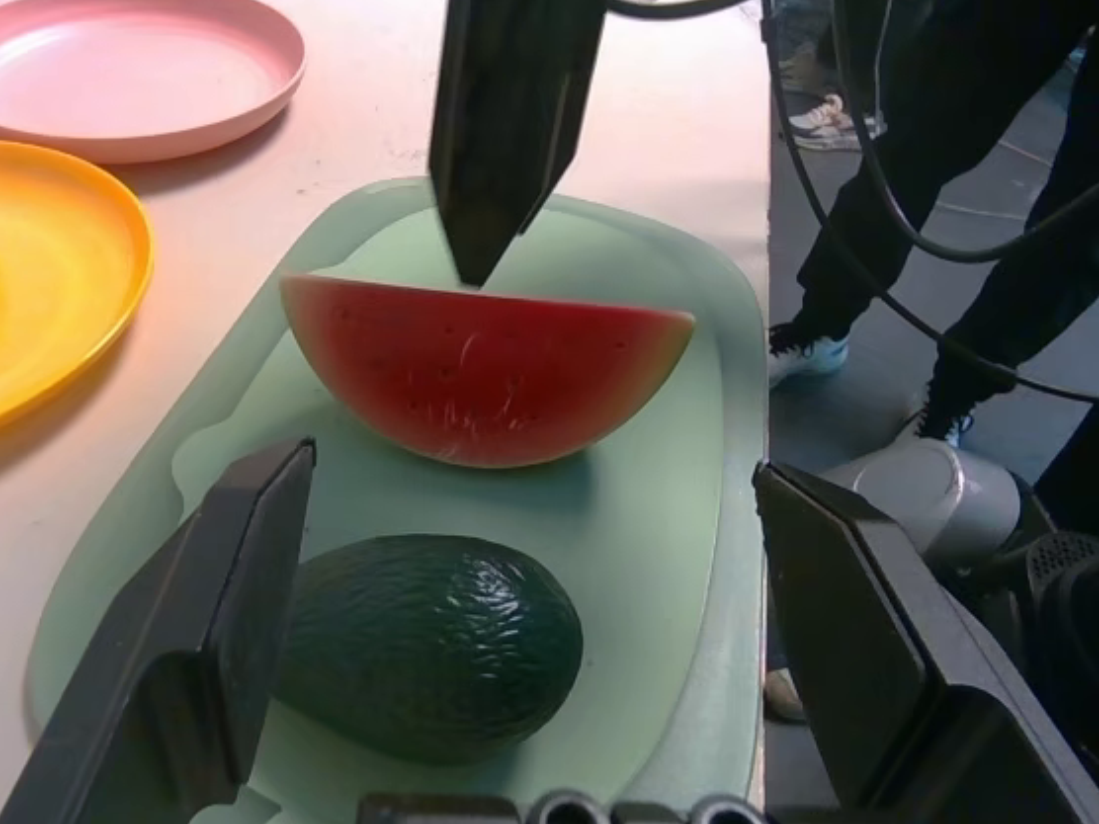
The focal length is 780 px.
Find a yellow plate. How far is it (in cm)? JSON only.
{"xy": [64, 226], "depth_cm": 35.8}
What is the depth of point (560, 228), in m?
0.397
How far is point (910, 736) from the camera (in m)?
0.082
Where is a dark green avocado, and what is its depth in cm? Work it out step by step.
Pixel: (433, 645)
Edges: (411, 760), (455, 535)
Span in the image = sqrt((455 - 411)**2 + (760 - 535)**2) = 229 px
True span ~ 5.6 cm
Distance from the camera = focal length * true span / span in the image = 780 * 5.6 / 229 = 19.1 cm
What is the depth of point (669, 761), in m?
0.222
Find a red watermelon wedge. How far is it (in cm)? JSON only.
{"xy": [467, 378], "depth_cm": 21.8}
